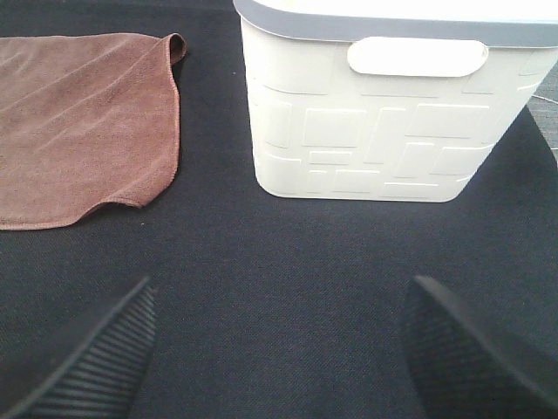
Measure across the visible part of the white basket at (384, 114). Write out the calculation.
Actual size ≈ 21.3 cm
Edges: (248, 101), (527, 101)
Size in pixels = 527 - 248 = 279 px
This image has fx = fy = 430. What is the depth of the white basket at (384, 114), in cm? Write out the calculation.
Distance from the camera = focal length · actual size / size in pixels = 430 · 21.3 / 279 = 32.8 cm
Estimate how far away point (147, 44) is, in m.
0.59
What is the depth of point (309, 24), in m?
0.26
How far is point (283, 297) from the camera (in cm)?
37.7
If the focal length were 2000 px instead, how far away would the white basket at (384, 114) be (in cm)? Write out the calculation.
Distance from the camera = focal length · actual size / size in pixels = 2000 · 21.3 / 279 = 152.7 cm
